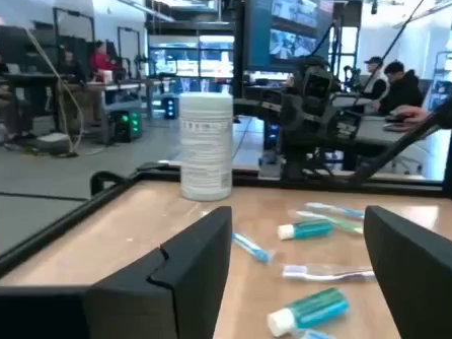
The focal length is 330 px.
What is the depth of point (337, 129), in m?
0.589
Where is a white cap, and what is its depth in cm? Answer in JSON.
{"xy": [280, 319], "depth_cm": 32.7}
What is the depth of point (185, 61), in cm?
525.9
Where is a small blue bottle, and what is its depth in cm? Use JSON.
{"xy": [309, 228], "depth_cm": 53.3}
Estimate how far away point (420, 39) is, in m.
4.834
